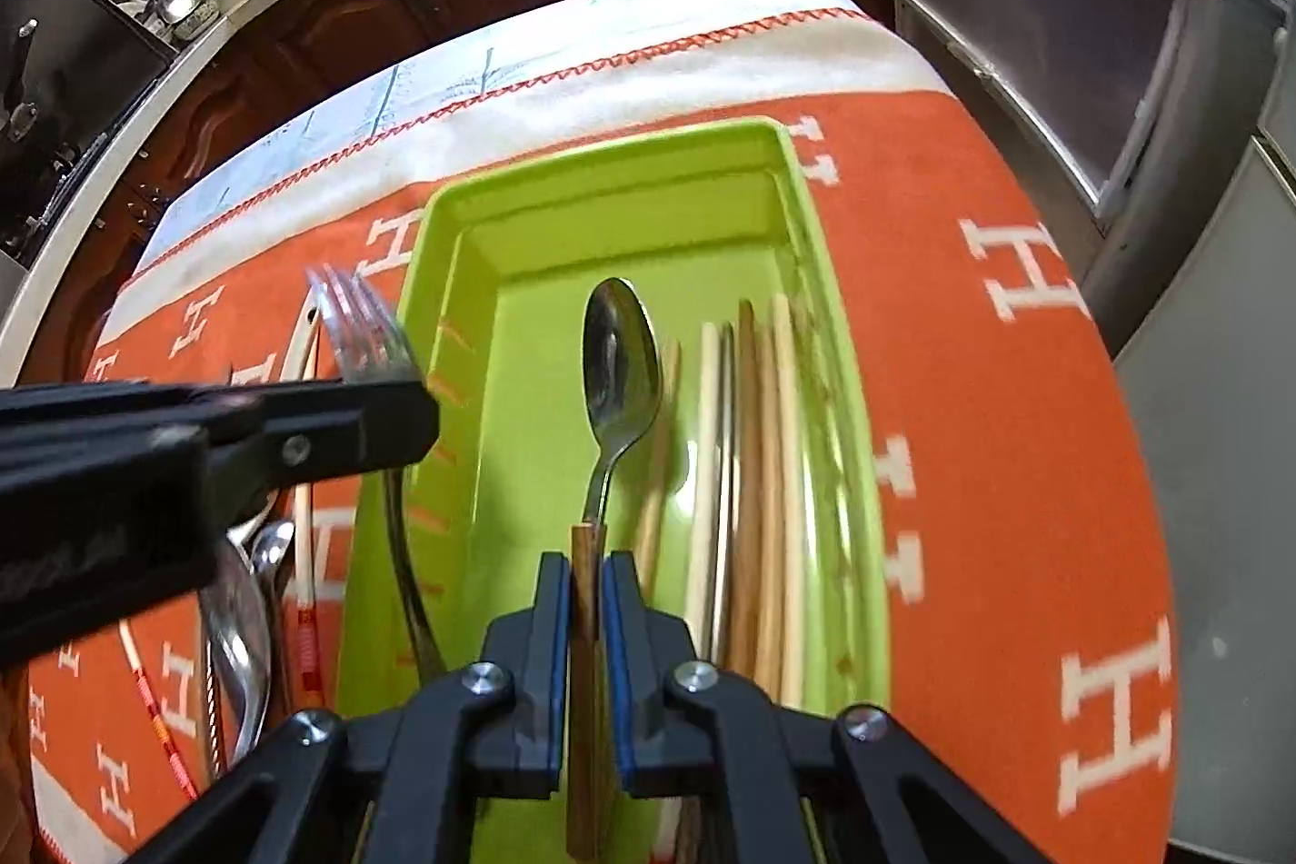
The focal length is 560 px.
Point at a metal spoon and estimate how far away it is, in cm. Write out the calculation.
Position in the image: (619, 352)
Edge pixels: (586, 402), (659, 402)
Apparent size = 659 − 586 = 73 px
Actual size ≈ 2.0 cm
Depth = focal length × actual size ÷ apparent size = 560 × 2.0 ÷ 73 = 15.3 cm
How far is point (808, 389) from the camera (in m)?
0.144
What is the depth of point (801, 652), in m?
0.120
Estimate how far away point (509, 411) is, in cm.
18.3
